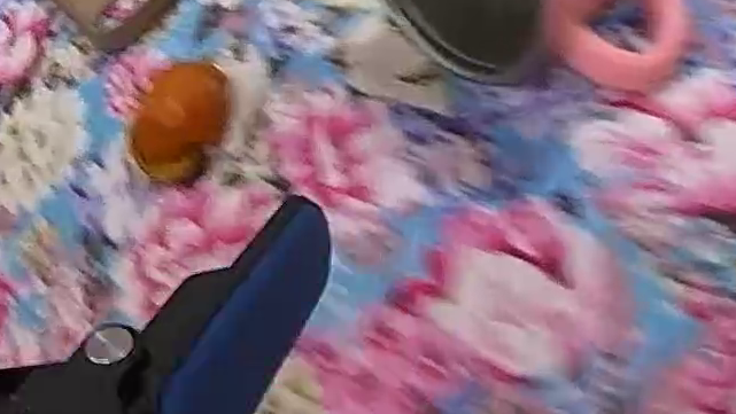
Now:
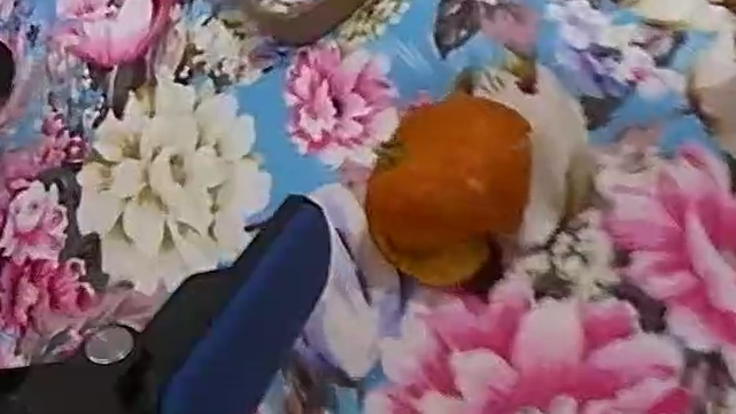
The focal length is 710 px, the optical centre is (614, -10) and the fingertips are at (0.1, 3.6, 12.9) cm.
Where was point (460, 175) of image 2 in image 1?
[169, 102]
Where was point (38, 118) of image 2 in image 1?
out of view
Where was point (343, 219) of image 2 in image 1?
[126, 151]
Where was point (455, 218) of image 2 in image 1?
[171, 132]
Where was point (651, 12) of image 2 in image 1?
[331, 0]
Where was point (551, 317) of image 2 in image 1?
[226, 196]
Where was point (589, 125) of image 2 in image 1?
[269, 75]
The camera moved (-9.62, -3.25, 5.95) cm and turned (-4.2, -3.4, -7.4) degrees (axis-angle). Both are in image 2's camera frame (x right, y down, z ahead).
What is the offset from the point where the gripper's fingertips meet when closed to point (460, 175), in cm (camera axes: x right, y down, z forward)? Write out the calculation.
In image 1: (169, 102)
Lens distortion: too large to triangulate
Depth by eye ≈ 13.1 cm
Right of the camera ≈ -3.0 cm
Down from the camera ≈ 3.6 cm
Offset = (right, down, depth) - fingertips = (-3.0, 3.6, 13.1) - (0.1, 3.6, 12.9) = (-3.1, 0.0, 0.2) cm
Is that point where the fingertips would close? maybe
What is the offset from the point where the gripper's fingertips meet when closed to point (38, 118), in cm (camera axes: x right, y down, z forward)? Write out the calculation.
In image 1: out of view, so can't triangulate
Depth by eye ≈ 15.7 cm
Right of the camera ≈ -17.2 cm
Down from the camera ≈ 3.8 cm
Offset = (right, down, depth) - fingertips = (-17.2, 3.8, 15.7) - (0.1, 3.6, 12.9) = (-17.3, 0.2, 2.8) cm
Is that point where the fingertips would close? no
